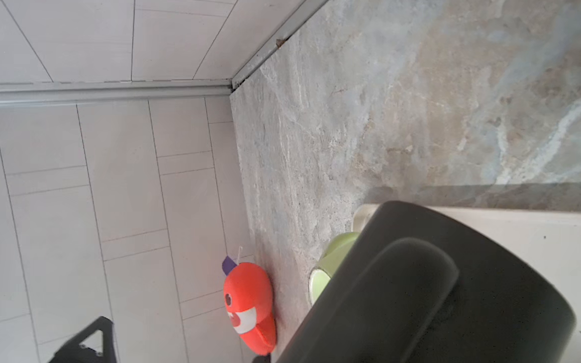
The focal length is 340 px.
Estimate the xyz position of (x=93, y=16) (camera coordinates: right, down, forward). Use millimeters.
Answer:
(-241, -188, 423)

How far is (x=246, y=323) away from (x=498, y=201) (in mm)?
526

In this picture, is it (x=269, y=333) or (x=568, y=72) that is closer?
(x=568, y=72)

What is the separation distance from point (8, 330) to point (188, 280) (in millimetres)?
330

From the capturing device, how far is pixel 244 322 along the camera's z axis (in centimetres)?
64.6

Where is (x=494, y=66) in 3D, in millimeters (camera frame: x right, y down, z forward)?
(144, -75, 230)

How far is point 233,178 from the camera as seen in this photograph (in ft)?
2.746

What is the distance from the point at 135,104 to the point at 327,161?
0.511m

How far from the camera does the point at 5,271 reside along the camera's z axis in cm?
66.5

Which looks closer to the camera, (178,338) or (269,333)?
(269,333)

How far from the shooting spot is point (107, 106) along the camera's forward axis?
2.402ft

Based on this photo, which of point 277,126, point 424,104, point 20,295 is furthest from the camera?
point 20,295

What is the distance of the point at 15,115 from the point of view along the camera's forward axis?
0.671 meters

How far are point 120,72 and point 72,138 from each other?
17.4 cm

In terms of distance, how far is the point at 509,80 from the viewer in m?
0.223

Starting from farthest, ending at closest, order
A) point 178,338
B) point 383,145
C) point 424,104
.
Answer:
point 178,338 > point 383,145 > point 424,104

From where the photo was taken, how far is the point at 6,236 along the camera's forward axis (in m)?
0.666

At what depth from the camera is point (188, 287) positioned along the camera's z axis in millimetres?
796

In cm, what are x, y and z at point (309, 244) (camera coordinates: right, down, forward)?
(3.1, 9.2, 52.8)

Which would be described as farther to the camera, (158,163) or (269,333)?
(158,163)

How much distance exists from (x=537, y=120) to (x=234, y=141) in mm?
697

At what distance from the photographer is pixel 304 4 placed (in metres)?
0.436

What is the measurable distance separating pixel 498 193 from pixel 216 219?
26.43 inches
